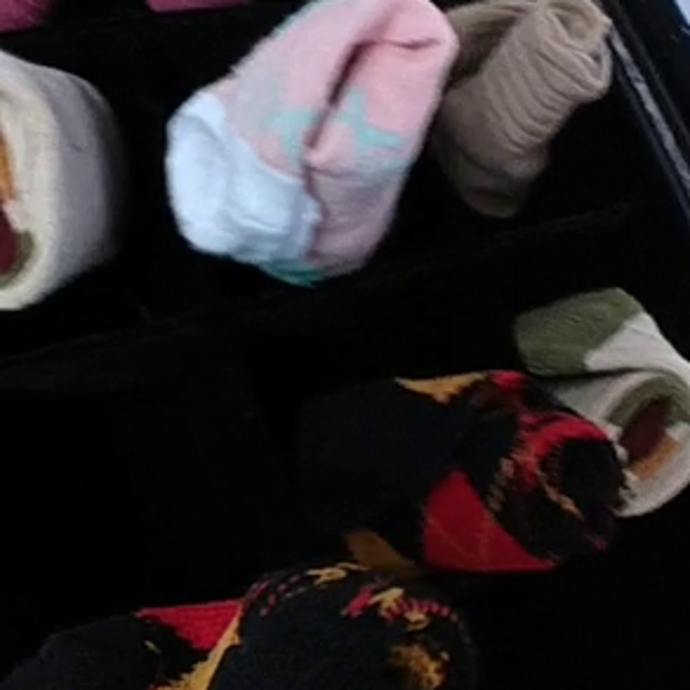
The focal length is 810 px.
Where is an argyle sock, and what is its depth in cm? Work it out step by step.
Pixel: (462, 469)
Endpoints: (302, 472), (620, 472)
Size in the image = 620 − 302 = 318 px
Real size ≈ 7.6 cm
Distance = focal length × real size / size in the image = 810 × 7.6 / 318 = 19.4 cm
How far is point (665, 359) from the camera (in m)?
0.199
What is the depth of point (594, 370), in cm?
20.6
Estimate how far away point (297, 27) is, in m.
0.174
